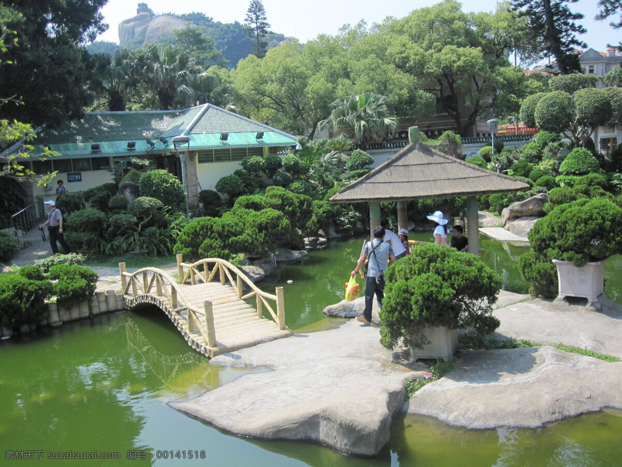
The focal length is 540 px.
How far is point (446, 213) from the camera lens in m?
23.1

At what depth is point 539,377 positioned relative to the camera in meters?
6.46

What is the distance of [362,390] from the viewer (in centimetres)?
632

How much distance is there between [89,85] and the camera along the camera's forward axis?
90.2 feet

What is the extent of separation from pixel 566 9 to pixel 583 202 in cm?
2439

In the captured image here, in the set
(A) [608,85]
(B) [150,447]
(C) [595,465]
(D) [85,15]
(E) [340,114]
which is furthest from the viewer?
(A) [608,85]

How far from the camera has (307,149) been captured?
2445 centimetres

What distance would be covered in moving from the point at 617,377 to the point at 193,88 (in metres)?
28.2

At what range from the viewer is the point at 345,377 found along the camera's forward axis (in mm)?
7051

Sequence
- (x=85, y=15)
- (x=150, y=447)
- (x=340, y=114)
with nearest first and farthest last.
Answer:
(x=150, y=447)
(x=85, y=15)
(x=340, y=114)

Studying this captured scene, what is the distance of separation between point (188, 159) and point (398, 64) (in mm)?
15147

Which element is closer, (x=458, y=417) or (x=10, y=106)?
(x=458, y=417)

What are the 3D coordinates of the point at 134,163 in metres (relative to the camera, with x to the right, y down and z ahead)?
(-7.07, -2.81, 21.64)

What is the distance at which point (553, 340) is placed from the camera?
7848 mm

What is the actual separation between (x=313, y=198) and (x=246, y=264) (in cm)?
747

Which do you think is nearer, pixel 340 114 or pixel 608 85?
pixel 340 114

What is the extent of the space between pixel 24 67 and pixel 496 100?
949 inches

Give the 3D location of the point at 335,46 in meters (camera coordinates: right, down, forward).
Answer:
(1.65, -12.55, 36.16)

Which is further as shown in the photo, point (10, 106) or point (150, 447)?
point (10, 106)

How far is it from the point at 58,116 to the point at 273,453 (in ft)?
58.0

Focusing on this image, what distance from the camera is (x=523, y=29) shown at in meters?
30.9

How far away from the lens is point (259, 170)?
2311 centimetres

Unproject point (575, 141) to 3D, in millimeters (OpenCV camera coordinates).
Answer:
(12288, -4305, 25125)
